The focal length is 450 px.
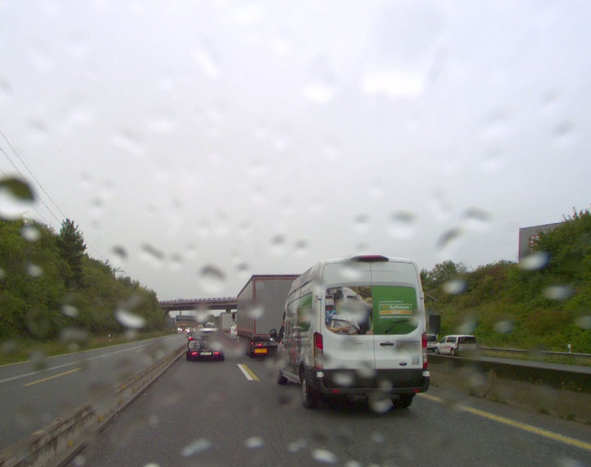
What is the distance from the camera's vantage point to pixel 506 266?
221ft

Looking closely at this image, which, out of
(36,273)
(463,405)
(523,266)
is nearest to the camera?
(463,405)

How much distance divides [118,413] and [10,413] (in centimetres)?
206

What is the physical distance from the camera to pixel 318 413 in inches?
291

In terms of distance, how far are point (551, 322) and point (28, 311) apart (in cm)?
4067

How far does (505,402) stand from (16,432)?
9113mm

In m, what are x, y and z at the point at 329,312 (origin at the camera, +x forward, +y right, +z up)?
(7.82, 0.53, -1.33)

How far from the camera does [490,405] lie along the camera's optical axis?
9.20m

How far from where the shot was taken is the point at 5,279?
27.8 meters

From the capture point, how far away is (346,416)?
7378mm

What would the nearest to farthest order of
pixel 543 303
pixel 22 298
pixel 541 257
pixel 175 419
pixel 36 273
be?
pixel 175 419 → pixel 22 298 → pixel 36 273 → pixel 543 303 → pixel 541 257

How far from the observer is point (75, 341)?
114 feet

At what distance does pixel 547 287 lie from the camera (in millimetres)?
52410

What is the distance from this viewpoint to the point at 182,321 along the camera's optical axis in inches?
747

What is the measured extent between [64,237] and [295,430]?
51441 millimetres

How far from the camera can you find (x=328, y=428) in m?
7.17

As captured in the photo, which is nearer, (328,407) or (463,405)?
(328,407)

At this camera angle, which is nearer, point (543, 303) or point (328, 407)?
point (328, 407)

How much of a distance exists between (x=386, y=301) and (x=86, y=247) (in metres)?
50.9

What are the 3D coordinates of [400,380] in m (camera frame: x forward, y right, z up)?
(7.62, 1.70, -2.42)

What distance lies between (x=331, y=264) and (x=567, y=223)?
179 ft

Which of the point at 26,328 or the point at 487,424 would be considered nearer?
the point at 487,424

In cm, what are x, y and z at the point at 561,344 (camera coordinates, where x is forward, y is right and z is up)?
(3842, 1993, -875)
